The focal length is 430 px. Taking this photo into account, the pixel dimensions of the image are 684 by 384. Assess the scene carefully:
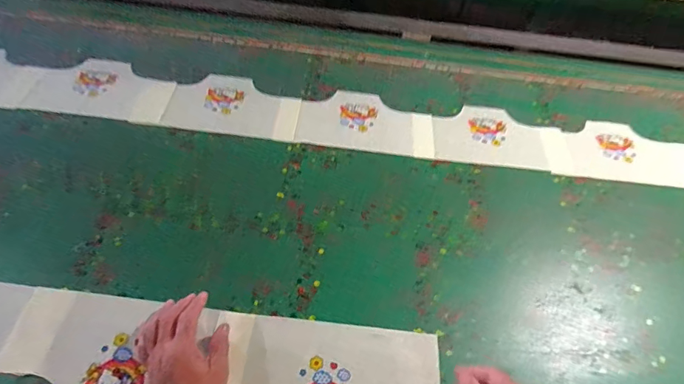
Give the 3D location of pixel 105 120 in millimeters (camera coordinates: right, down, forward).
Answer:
(-460, -139, 832)

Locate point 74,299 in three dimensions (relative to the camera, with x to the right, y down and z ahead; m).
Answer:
(-0.379, 0.152, 0.606)

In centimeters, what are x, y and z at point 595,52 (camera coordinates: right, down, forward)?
(68.9, -37.8, 115.9)

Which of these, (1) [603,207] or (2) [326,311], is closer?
(2) [326,311]

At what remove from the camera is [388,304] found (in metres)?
0.660

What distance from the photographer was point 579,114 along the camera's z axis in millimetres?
945

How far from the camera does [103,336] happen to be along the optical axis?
59.5cm

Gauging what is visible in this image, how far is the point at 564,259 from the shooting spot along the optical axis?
0.723 metres

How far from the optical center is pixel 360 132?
0.869m

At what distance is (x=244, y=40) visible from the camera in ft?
3.333

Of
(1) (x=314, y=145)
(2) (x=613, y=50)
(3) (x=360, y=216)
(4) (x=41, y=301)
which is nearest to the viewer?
(4) (x=41, y=301)

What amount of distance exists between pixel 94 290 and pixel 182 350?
0.639 ft

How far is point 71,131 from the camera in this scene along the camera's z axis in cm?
79.4

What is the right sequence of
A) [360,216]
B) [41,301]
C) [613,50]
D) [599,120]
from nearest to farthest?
[41,301] < [360,216] < [599,120] < [613,50]

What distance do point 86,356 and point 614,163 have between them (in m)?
0.987

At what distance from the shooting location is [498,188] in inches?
31.75

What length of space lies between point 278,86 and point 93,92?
0.376 metres

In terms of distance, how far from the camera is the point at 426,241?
0.725 meters

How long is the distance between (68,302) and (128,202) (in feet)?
0.596

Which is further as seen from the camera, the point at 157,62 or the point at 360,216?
the point at 157,62

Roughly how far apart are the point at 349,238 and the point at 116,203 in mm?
399

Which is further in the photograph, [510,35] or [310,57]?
[510,35]

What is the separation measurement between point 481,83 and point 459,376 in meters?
0.677
